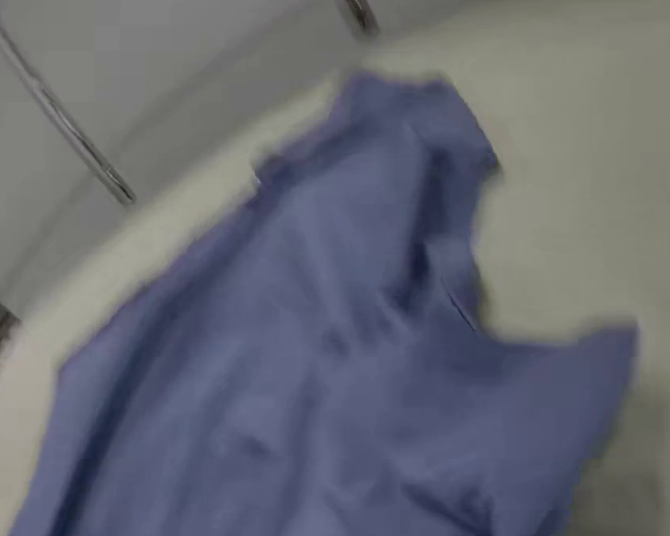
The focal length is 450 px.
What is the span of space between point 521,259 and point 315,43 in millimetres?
1323

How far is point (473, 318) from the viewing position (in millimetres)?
248

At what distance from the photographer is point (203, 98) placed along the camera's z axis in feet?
4.819

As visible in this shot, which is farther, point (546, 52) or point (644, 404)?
point (546, 52)

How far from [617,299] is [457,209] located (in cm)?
15.7

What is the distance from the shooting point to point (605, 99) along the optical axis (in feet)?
1.166

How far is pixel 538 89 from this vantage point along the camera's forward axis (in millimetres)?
433

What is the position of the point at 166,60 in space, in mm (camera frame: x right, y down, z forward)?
(-595, -679, 1400)

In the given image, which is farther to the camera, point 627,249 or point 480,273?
point 480,273

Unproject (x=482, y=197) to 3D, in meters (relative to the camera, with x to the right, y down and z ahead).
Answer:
(0.108, -0.055, 0.332)

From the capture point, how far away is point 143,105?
1.481 meters

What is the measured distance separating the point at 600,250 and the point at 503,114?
0.244 metres

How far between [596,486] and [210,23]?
1.567m

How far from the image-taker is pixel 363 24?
1.312 meters

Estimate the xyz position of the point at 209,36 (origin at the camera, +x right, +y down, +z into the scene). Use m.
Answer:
(-0.446, -0.733, 1.359)

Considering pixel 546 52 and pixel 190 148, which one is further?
pixel 190 148

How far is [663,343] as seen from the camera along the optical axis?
0.166 meters

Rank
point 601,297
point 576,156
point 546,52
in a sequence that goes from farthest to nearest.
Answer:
point 546,52, point 576,156, point 601,297

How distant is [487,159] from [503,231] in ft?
0.333

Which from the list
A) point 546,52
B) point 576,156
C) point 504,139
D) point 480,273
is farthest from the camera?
point 546,52

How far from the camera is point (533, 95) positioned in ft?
1.404

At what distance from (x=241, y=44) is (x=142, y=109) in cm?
40.2

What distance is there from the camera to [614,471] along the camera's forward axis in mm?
147
